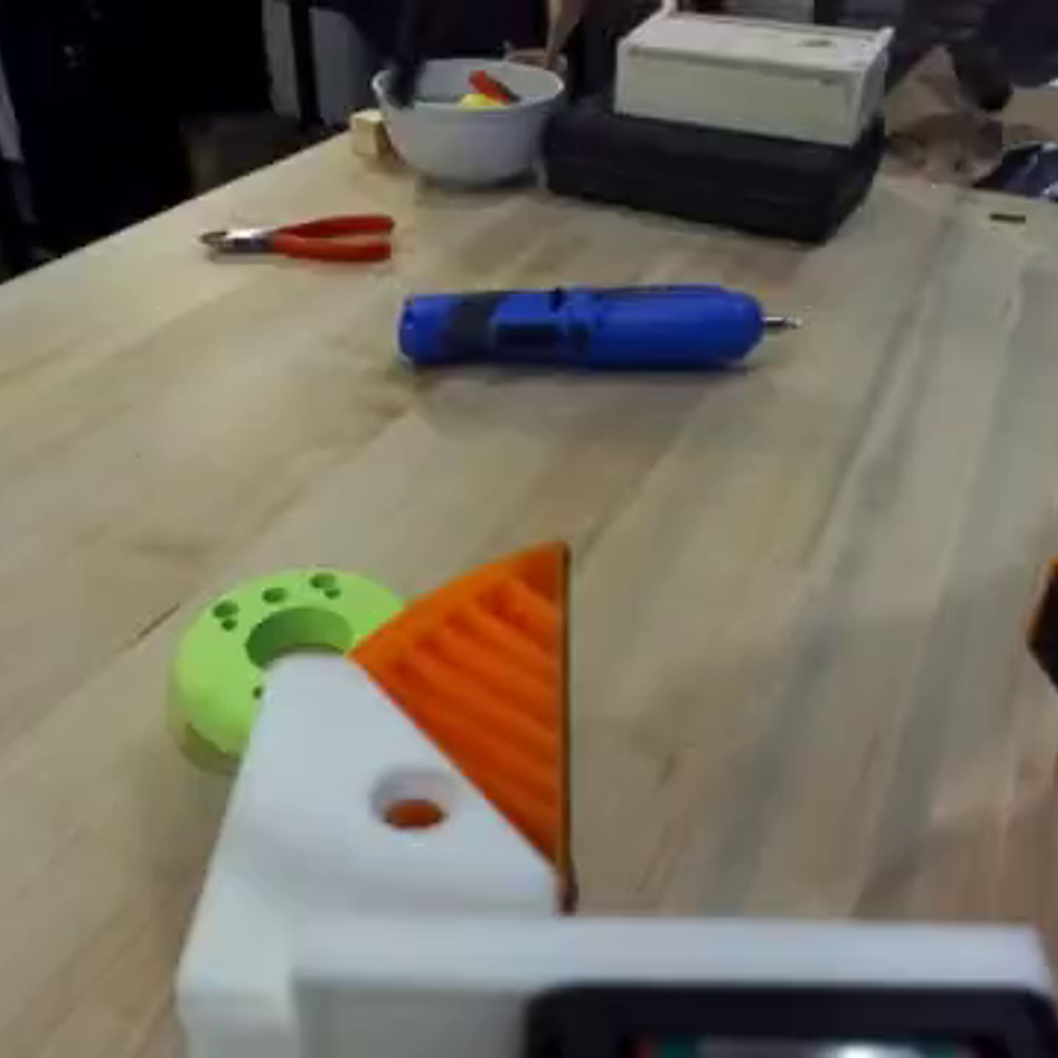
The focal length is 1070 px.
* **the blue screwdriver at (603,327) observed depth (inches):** 23
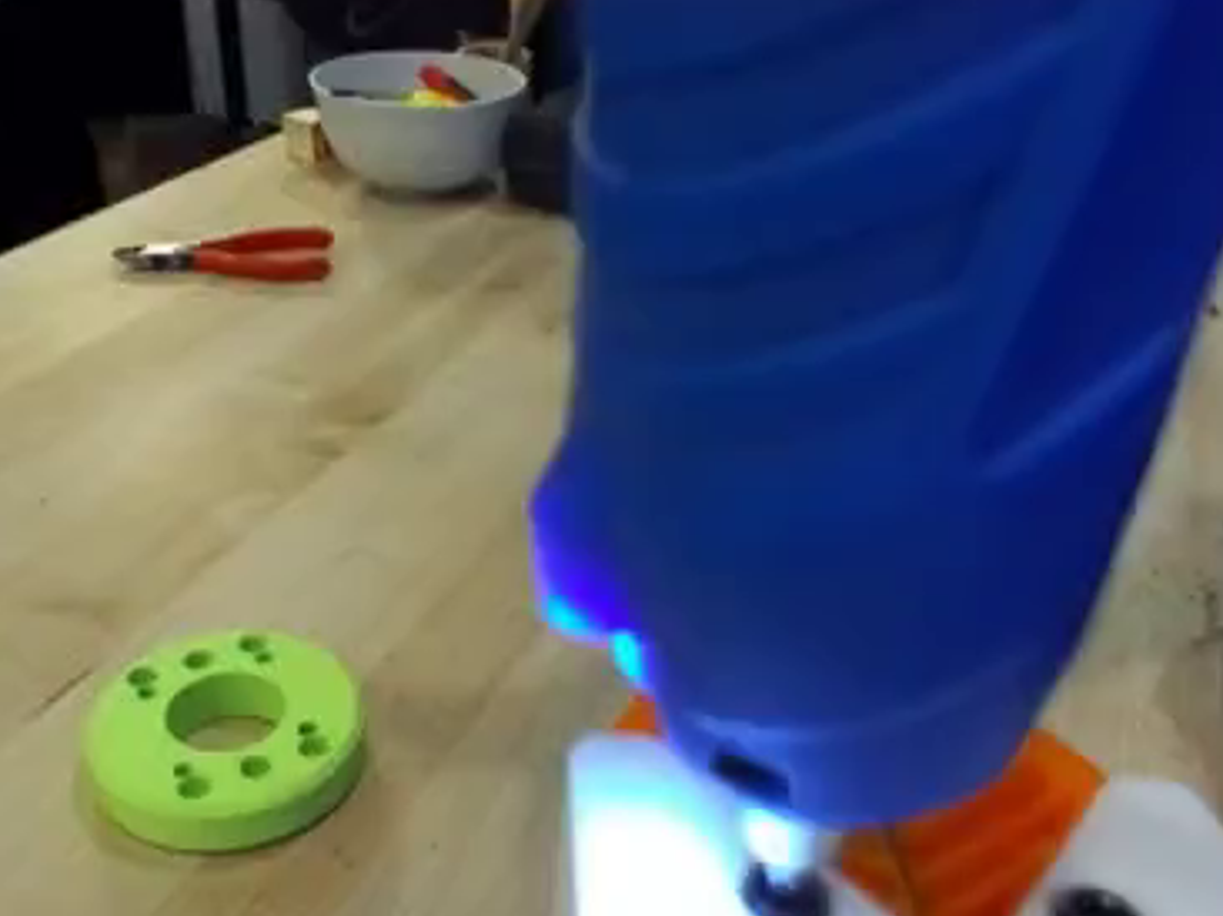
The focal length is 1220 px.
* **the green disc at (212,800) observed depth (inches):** 14
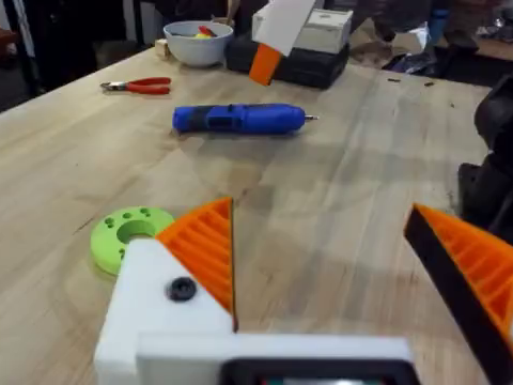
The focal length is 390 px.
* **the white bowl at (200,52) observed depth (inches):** 32
